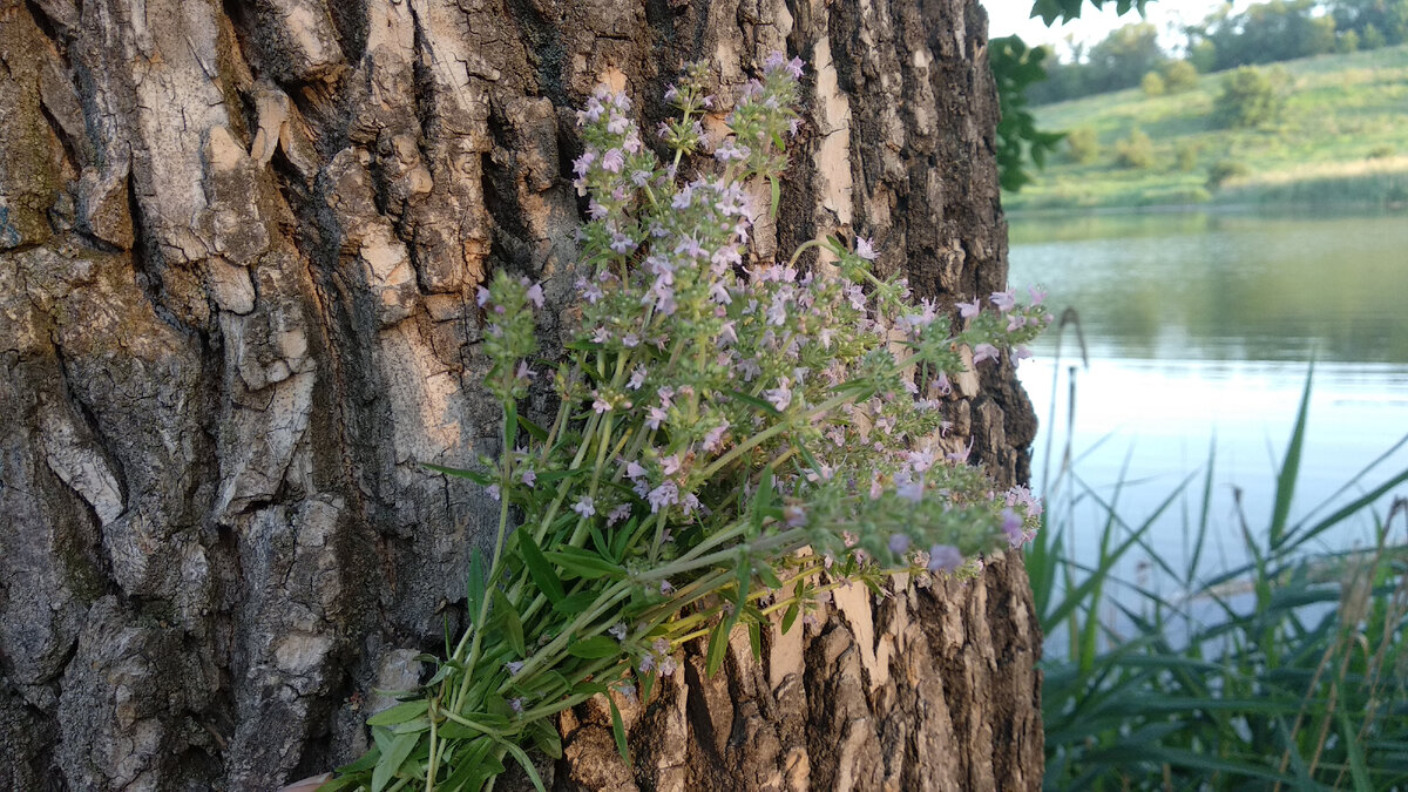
Q: What's the depth of the tall grass blade seen at (1290, 467) in this frame?
A: 4.5 feet
